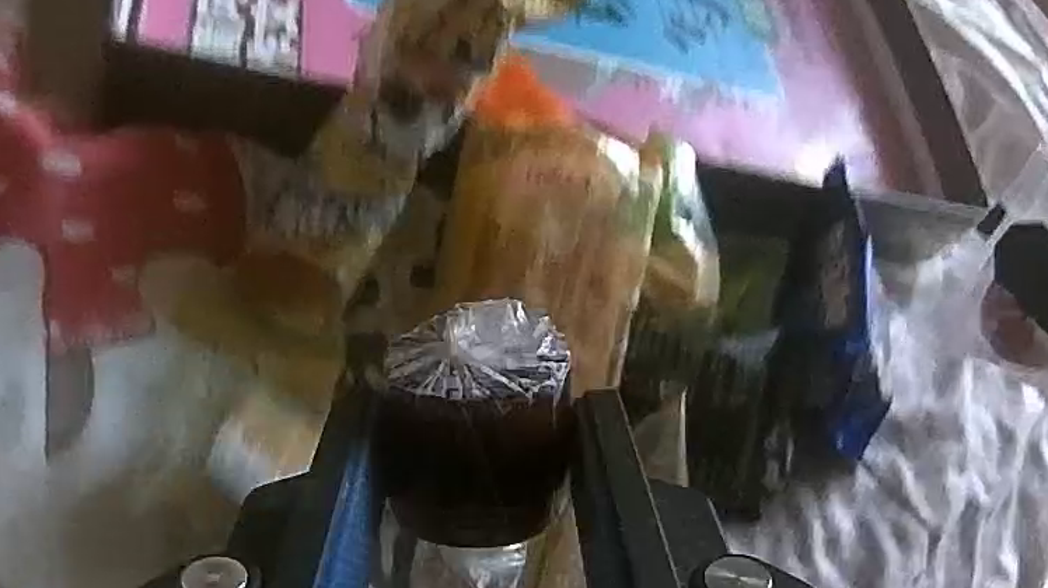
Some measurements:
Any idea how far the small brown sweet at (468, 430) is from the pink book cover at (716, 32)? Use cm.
24.3 centimeters

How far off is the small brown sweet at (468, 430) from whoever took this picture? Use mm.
108 millimeters

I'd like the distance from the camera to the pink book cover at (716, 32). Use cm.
31.5 centimeters

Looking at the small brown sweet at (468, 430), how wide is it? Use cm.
2.6 centimeters

